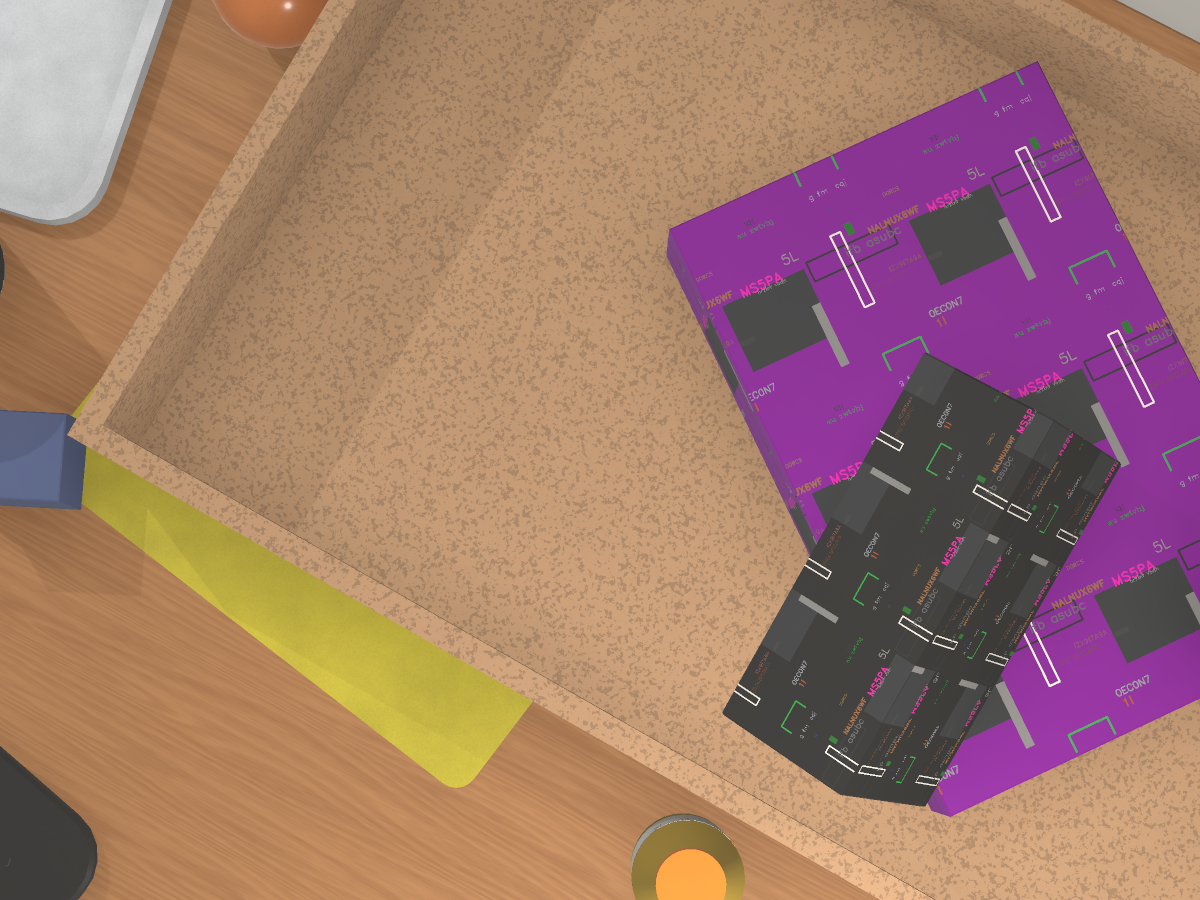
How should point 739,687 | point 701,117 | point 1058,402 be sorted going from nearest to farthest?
1. point 739,687
2. point 1058,402
3. point 701,117

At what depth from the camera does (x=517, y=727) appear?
3.276ft

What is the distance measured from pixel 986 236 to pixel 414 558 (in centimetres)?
31.1

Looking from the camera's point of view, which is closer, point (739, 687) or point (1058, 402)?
point (739, 687)

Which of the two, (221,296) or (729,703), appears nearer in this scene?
(729,703)

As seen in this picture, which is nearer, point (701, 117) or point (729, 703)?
point (729, 703)

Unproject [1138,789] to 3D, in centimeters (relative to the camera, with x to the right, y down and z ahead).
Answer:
(25.6, 16.1, 98.9)

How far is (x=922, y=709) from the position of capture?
0.878 metres

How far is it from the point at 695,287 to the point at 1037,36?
20.3 centimetres

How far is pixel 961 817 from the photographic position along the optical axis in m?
0.988

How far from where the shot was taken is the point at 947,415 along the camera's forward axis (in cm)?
86.6

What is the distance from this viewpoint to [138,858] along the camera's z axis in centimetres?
99.2

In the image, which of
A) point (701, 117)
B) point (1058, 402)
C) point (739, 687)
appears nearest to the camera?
point (739, 687)

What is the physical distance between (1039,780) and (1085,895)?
0.057m

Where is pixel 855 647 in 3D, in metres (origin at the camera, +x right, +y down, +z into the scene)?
(0.106, 0.082, 0.866)

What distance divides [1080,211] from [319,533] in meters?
0.391

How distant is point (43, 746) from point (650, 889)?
1.012 feet

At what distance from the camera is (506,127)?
103.2cm

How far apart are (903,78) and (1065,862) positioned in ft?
1.276

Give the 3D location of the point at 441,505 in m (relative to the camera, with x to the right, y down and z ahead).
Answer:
(-0.077, 0.027, 1.009)

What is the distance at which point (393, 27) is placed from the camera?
1038 mm

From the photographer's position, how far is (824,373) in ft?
3.136

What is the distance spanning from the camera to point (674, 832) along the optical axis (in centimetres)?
91.3
